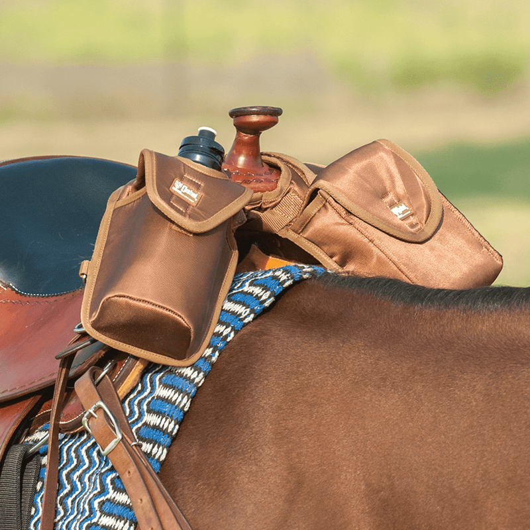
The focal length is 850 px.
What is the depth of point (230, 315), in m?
0.98
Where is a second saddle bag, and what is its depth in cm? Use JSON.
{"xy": [371, 219], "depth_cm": 103.4}
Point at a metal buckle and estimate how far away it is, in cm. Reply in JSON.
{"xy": [112, 421], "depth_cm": 92.0}
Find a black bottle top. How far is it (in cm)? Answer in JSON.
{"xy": [203, 148], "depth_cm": 102.3}
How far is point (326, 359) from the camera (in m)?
0.92
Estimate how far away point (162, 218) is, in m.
0.94
